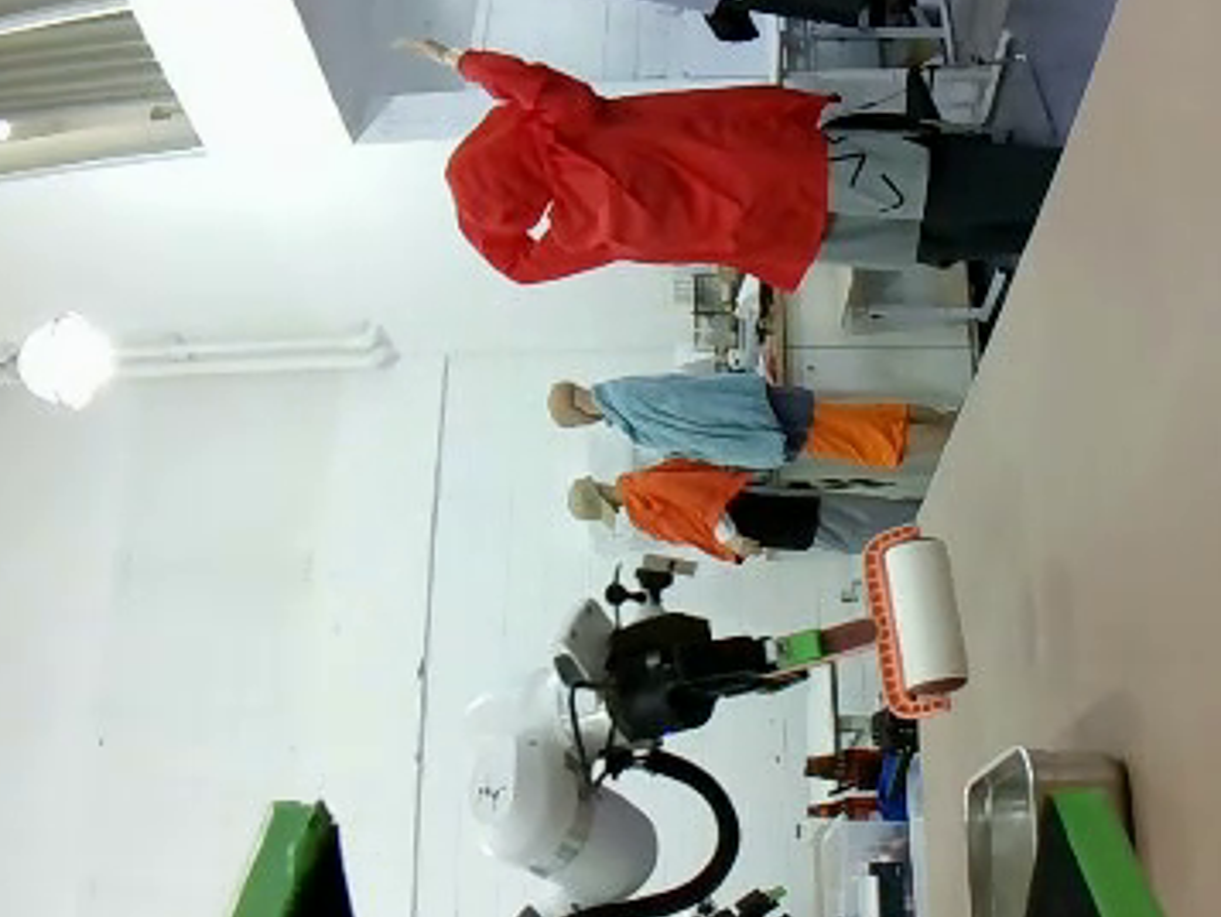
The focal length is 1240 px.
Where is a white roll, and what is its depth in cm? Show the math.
Position in the image: (921, 573)
Edge pixels: (912, 542), (939, 694)
Apparent span = sqrt((939 - 912)**2 + (694 - 542)**2) = 154 px
Physical span ~ 10.6 cm
Depth = focal length * physical span / apparent span = 1240 * 10.6 / 154 = 85.4 cm
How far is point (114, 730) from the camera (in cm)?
451.1
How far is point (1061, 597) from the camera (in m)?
0.762
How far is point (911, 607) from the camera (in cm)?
83.5
